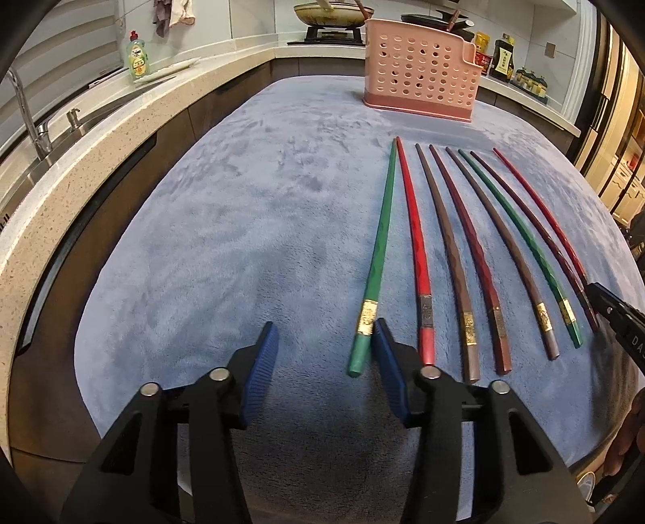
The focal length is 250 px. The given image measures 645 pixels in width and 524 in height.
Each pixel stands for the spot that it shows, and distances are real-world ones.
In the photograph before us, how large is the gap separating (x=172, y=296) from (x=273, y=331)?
0.240 ft

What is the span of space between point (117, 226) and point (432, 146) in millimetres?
372

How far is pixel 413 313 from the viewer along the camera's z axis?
126 mm

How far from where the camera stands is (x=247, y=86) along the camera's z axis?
0.479 metres

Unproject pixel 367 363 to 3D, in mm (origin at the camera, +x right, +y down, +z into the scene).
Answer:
(21, 49, 110)

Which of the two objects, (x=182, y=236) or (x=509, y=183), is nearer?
(x=182, y=236)

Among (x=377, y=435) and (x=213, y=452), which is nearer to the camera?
(x=213, y=452)

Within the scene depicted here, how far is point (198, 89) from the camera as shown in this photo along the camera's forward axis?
0.954 feet

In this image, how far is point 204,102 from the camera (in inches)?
13.27

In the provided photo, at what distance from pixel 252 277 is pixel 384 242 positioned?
84 millimetres

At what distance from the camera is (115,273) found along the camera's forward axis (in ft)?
0.463

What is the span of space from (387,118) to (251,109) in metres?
0.205

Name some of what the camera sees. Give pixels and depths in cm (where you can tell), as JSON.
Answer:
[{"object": "blue-grey plush cloth", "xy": [242, 242], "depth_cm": 15.5}, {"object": "stone counter", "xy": [101, 133]}, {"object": "dish soap bottle", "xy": [138, 57]}, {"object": "pink perforated utensil holder", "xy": [421, 77], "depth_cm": 26.5}]

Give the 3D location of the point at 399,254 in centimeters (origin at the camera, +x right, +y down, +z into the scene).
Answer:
(4.8, -0.5, 14.9)

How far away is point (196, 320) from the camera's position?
123 mm

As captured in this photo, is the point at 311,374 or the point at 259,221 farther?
the point at 259,221

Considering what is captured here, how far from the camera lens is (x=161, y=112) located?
0.228m

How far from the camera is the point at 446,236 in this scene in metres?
0.155
